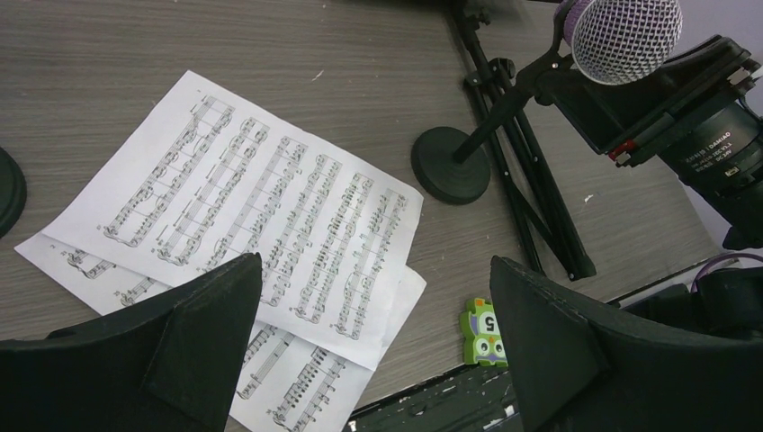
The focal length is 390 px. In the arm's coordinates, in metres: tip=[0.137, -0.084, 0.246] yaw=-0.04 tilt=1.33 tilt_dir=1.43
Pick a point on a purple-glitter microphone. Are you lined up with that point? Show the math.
Purple-glitter microphone: pixel (621, 31)
Where the gripper would land if it went straight down: (273, 341)
Gap right in the picture: about 0.152 m
Gap up in the picture: about 0.163 m
Picture right, in the arm's axes = (cos(yaw), sin(yaw)) = (cos(-0.04), sin(-0.04)) = (0.999, -0.040)
Picture up, in the arm's axes = (-sin(yaw), cos(yaw)) = (0.040, 0.999)
Move = gap right * picture right + gap up * picture up = 0.152 * (0.999, -0.040) + 0.163 * (0.040, 0.999) = (0.158, 0.157) m
Target = tip + move = (0.137, -0.084) + (0.158, 0.157) = (0.295, 0.073) m
Length of the move = sqrt(0.158^2 + 0.157^2) = 0.223 m
Lined up (within 0.02 m)? 0.223 >= 0.02, so no
